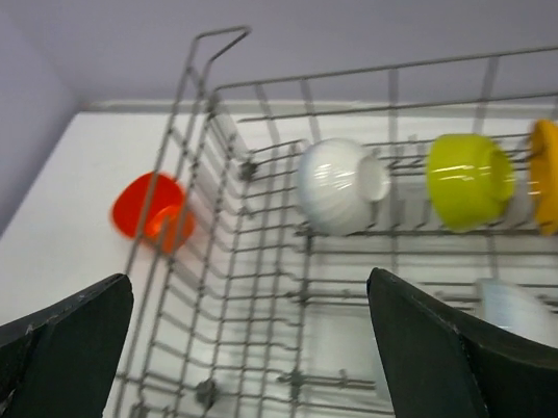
the lime green bowl @ <470, 180> z distance from camera:
42.2 centimeters
